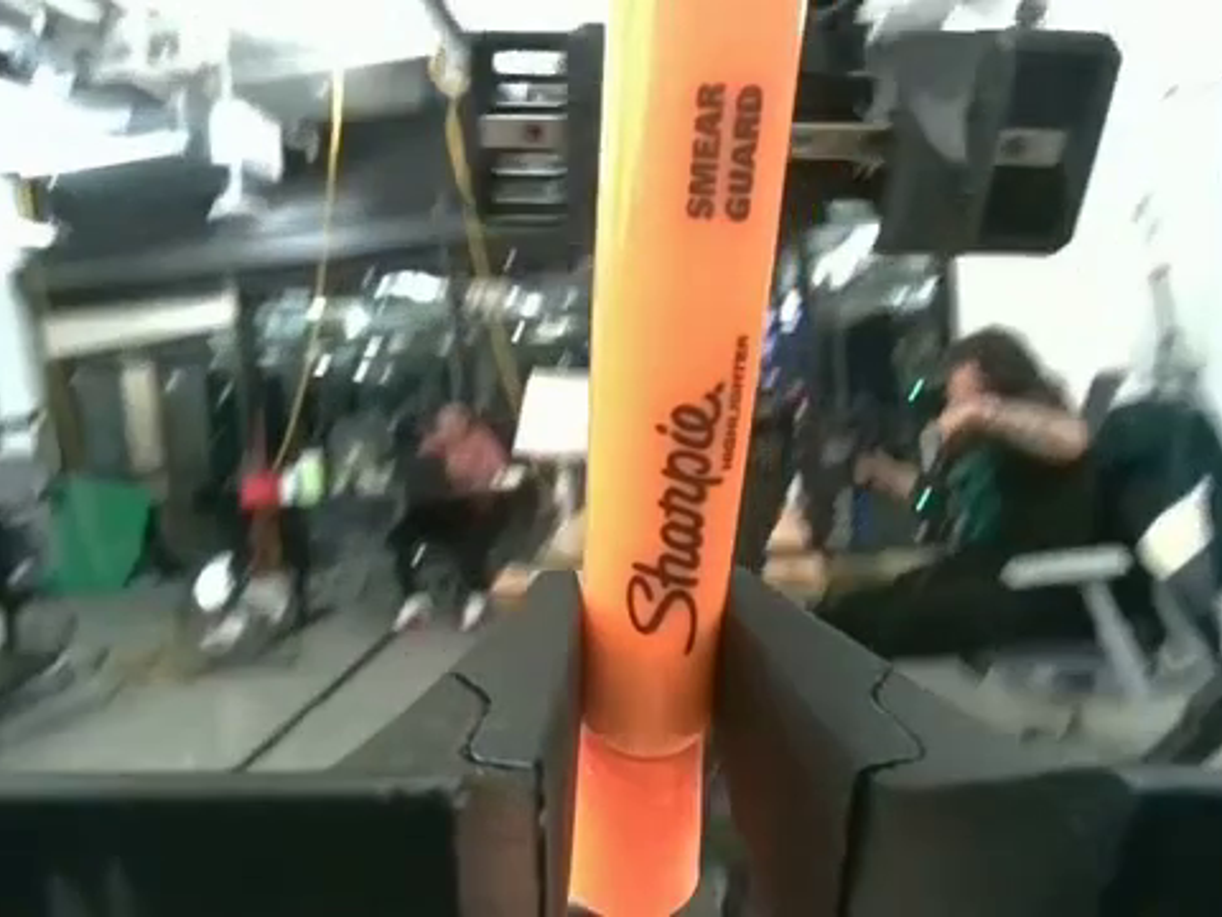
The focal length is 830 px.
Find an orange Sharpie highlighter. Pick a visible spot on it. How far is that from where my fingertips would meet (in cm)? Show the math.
Where the fingertips would meet: pixel (649, 610), depth ≈ 11.0 cm
Orange Sharpie highlighter: pixel (693, 383), depth ≈ 7.9 cm
Forward = object depth - fingertip depth = 7.9 - 11.0 = -3.1 cm
Right of the fingertips ≈ 0.1 cm
Down from the fingertips ≈ -2.7 cm
Total distance = √(forward² + right² + down²) = √((-3.1)² + 0.1² + (-2.7)²) = 4.1 cm
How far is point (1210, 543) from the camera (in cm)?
184.9
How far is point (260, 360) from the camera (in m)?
4.779
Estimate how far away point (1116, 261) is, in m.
3.680
